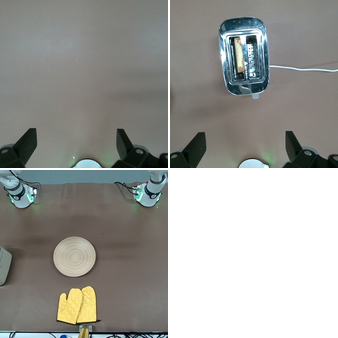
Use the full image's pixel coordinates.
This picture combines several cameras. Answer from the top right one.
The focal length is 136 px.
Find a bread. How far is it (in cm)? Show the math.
Position in the image: (239, 55)
Opposite edges: (237, 37), (241, 72)
Size in pixels = sqrt((241 - 237)**2 + (72 - 37)**2) = 35 px
True size ~ 10.9 cm
Distance = focal length * true size / size in pixels = 136 * 10.9 / 35 = 42.4 cm
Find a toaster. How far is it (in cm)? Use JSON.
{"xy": [244, 85], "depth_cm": 45.2}
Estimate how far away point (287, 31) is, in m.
0.596
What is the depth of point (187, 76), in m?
0.609
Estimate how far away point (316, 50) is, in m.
0.622
